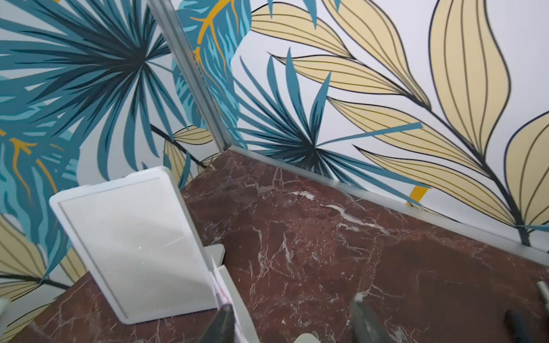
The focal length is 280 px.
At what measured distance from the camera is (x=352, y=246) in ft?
1.49

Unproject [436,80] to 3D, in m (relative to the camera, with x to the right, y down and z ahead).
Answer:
(0.206, -0.108, 0.342)

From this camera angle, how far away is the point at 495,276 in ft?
1.19

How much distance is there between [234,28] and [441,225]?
1.575ft

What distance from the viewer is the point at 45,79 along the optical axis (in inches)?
20.27

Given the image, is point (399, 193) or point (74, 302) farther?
point (74, 302)

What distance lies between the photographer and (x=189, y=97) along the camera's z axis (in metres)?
0.72

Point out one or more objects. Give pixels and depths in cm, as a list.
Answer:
- empty white rack (138, 243): 41.5 cm

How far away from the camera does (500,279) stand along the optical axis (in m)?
0.36

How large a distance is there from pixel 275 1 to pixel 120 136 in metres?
0.42

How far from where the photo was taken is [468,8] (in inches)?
10.91

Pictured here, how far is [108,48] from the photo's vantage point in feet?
1.86

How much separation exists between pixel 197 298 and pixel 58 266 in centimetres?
36.4

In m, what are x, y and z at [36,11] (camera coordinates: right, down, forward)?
(-0.391, -0.248, 0.482)

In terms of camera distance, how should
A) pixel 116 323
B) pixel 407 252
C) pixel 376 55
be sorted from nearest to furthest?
pixel 376 55 < pixel 407 252 < pixel 116 323

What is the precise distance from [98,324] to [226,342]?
53.0 centimetres

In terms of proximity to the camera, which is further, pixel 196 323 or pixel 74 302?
pixel 74 302

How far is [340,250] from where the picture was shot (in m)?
0.45
